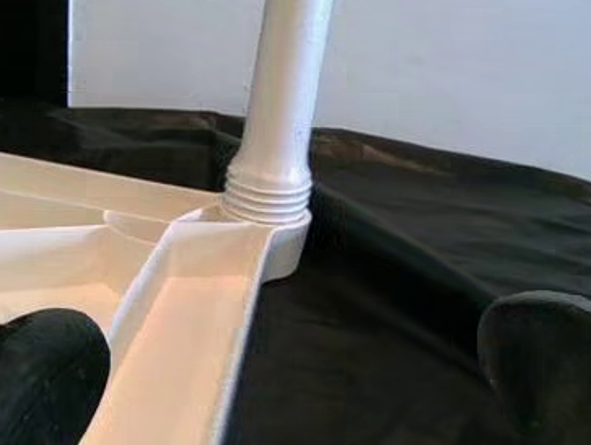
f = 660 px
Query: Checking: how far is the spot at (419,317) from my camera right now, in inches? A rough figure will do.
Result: 13
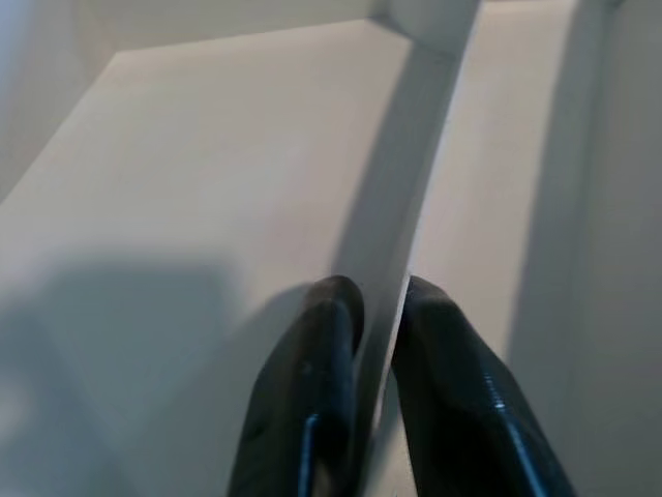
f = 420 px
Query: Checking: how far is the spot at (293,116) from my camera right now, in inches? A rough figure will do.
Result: 7
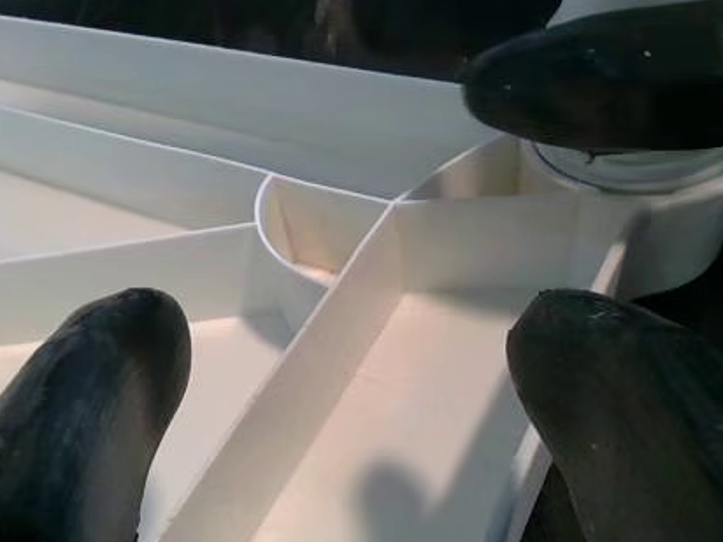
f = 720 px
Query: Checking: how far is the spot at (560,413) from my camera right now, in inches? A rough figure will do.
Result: 4
